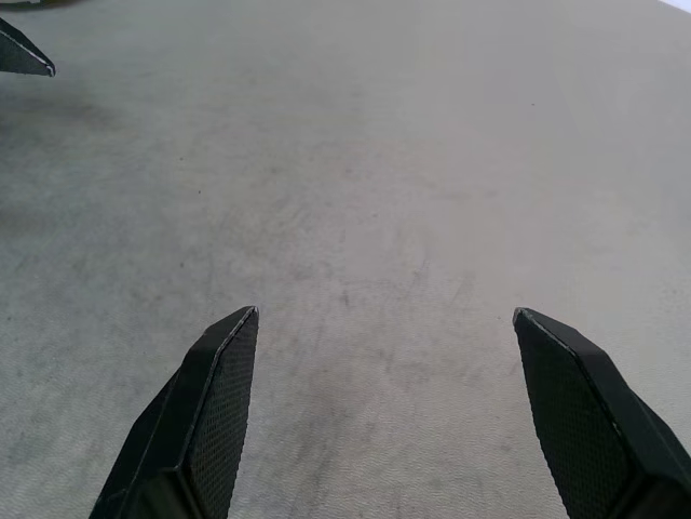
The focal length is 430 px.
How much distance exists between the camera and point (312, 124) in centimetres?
24.7

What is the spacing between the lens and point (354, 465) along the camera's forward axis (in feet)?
0.44

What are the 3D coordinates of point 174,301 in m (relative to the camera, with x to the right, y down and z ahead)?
(-0.064, 0.015, 0.163)

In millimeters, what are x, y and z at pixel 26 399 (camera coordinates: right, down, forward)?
(-100, 44, 134)

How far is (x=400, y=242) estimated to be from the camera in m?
0.20

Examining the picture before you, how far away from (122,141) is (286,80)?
11.1 centimetres

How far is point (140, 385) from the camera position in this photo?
14.1cm

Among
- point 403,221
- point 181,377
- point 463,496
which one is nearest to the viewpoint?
point 181,377

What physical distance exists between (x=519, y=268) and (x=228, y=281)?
0.13m

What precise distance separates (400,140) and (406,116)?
27mm

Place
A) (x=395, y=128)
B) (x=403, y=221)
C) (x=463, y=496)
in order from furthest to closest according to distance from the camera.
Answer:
(x=395, y=128) → (x=403, y=221) → (x=463, y=496)

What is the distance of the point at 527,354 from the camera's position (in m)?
0.10

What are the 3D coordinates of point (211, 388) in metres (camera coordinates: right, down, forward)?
(-0.022, 0.022, 0.073)

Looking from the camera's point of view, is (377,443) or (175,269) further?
(175,269)

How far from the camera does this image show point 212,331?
89 mm

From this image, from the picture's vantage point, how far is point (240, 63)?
0.932ft

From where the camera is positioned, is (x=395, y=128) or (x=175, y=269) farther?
(x=395, y=128)

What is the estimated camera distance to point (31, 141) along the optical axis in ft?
0.69

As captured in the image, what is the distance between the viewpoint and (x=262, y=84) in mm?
269

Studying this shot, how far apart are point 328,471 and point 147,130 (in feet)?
0.63

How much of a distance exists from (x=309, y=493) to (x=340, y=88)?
0.776ft

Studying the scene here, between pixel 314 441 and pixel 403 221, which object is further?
pixel 403 221

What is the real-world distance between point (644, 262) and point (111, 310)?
240mm
